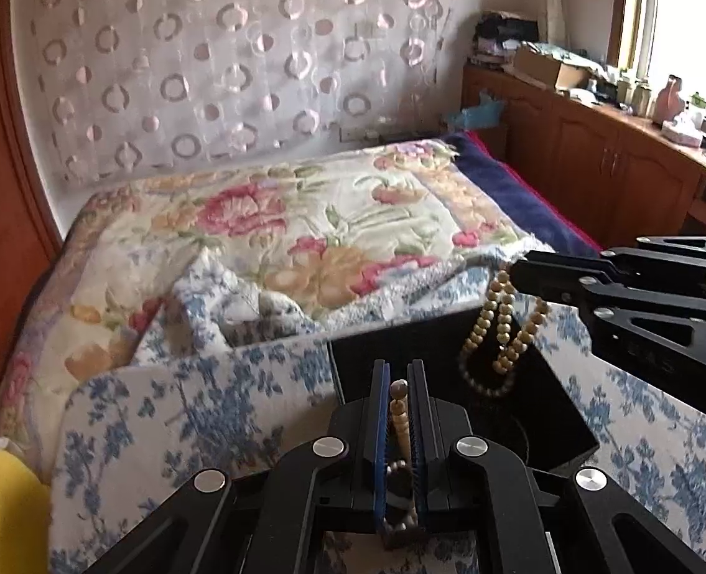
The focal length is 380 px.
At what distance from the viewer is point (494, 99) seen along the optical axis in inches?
67.88

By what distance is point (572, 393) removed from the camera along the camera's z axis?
25.6 centimetres

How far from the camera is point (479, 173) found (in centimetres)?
119.5

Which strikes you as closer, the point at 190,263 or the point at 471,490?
the point at 471,490

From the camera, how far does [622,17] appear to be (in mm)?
1152

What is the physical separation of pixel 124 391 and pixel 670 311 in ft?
1.211

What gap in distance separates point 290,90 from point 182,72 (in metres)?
0.575

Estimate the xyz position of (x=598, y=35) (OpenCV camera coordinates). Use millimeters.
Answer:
(1211, -1293, 1337)

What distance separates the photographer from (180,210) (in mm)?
1089

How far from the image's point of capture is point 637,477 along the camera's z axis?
19.2cm

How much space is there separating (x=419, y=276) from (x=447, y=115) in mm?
1511

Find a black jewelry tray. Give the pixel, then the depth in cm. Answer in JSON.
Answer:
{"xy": [549, 414], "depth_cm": 20.7}

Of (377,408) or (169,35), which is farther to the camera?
(169,35)

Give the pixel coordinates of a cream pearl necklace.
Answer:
[400, 414]

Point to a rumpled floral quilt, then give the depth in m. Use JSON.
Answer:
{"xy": [306, 227], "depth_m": 0.974}

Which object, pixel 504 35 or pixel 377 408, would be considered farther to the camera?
pixel 504 35

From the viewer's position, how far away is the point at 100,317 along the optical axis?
27.26 inches

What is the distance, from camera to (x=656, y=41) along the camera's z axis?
3.778 feet

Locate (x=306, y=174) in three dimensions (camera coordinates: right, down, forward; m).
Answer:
(-0.156, -0.366, 1.219)

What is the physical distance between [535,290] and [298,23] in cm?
192.6
